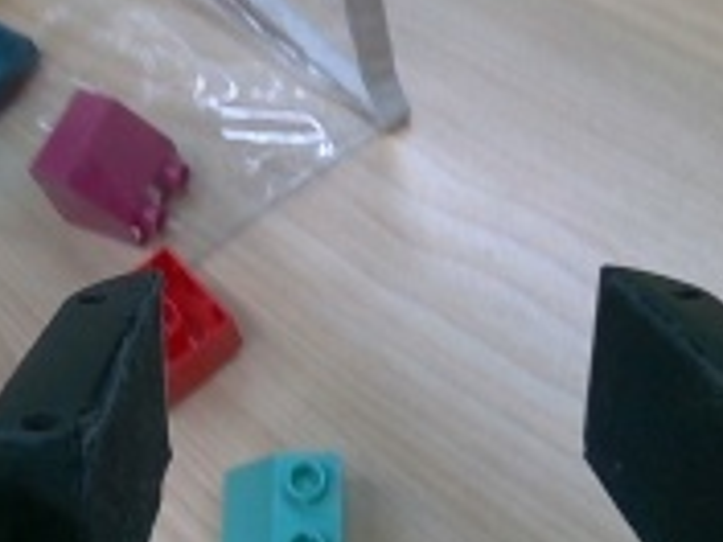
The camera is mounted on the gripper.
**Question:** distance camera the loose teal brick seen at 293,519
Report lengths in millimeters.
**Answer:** 208

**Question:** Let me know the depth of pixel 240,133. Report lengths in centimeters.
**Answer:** 29.2

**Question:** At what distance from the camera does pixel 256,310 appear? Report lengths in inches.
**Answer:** 10.4

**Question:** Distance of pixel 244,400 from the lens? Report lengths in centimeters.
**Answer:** 25.2

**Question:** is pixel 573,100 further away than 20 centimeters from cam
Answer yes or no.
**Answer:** yes

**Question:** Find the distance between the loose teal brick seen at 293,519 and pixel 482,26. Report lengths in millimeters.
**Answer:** 180

